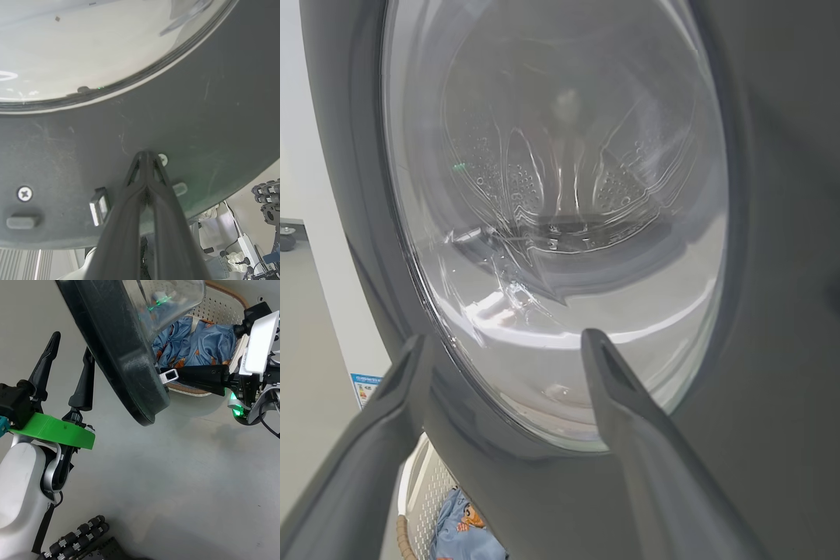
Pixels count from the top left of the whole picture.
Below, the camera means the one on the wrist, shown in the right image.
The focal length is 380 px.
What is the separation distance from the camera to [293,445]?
1.822 ft

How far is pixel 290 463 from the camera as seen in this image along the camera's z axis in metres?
0.530

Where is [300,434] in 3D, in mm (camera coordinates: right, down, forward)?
(-436, 262, 574)

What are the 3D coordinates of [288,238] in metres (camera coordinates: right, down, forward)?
(-0.820, -0.132, 1.052)

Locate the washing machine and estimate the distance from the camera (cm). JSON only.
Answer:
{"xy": [327, 256], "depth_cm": 43.4}

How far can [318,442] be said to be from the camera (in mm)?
568

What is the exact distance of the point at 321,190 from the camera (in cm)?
38.8

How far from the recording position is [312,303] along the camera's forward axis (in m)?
0.873

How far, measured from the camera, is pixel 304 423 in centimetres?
59.3

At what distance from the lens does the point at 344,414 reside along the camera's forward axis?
0.620 m

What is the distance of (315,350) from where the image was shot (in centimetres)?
74.2
